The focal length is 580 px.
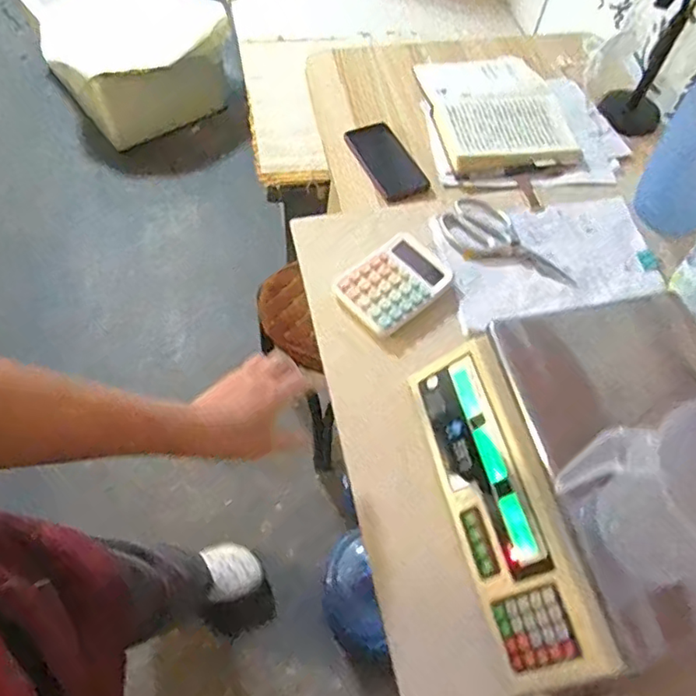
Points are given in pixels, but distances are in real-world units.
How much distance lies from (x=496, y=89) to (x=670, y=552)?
0.798 meters

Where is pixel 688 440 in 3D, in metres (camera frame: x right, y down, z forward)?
(0.292, 0.079, 0.497)

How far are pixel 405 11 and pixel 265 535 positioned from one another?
157.2cm

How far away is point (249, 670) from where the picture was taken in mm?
1226

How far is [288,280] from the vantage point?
3.841ft

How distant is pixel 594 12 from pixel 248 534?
1455 mm

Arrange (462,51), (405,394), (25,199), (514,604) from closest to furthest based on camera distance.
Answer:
(514,604) < (405,394) < (462,51) < (25,199)

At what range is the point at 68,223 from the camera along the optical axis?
6.155 ft

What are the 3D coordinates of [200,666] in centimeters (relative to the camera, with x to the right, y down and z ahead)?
(-31.4, 67.8, 123.3)

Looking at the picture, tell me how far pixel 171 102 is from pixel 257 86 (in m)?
0.621

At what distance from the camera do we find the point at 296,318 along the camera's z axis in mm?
1138

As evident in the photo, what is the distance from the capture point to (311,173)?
1.308 m

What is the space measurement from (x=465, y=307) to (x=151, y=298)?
121.4 centimetres

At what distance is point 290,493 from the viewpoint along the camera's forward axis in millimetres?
1378

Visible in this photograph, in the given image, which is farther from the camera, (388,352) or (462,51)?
(462,51)

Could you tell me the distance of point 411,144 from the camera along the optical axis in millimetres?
940

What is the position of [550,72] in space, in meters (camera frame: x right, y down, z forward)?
(0.381, -0.517, 1.090)

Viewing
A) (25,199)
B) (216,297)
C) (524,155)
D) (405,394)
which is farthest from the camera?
(25,199)

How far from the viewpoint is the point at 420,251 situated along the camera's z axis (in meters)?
0.799

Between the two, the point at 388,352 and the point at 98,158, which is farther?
the point at 98,158

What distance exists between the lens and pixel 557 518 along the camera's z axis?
21.57 inches

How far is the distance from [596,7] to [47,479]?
1.646m

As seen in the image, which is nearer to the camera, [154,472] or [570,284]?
[570,284]
